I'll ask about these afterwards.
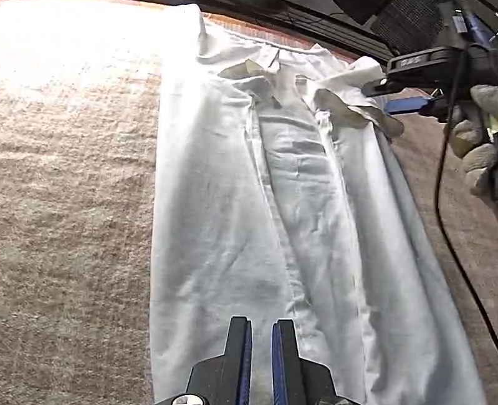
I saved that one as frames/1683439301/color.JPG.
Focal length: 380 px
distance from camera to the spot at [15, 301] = 18.3 cm
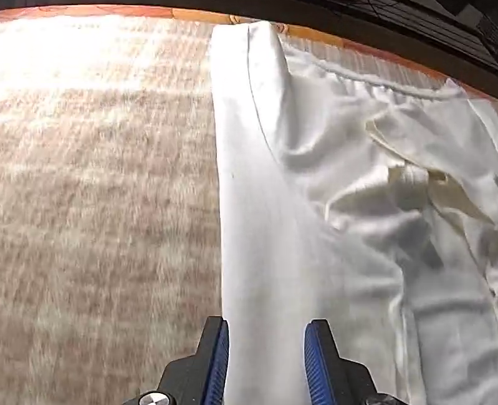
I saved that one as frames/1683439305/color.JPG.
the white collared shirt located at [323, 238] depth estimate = 17.8 cm
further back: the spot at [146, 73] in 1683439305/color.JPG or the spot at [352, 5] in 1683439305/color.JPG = the spot at [352, 5] in 1683439305/color.JPG
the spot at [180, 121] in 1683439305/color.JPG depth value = 22.8 cm
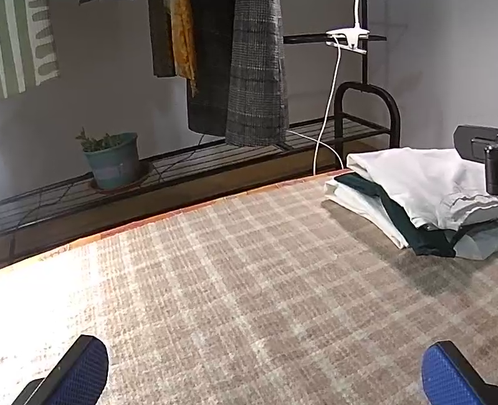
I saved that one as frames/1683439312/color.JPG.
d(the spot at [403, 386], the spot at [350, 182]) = 33.1 cm
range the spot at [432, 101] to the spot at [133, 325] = 142.2 cm
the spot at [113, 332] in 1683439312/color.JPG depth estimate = 39.8 cm
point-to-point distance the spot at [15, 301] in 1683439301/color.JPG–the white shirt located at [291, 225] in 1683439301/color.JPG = 19.7 cm
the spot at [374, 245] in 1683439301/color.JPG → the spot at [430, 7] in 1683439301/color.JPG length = 69.3 cm
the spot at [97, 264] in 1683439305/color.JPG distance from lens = 16.2 cm
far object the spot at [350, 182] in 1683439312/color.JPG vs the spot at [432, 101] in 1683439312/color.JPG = the spot at [432, 101] in 1683439312/color.JPG
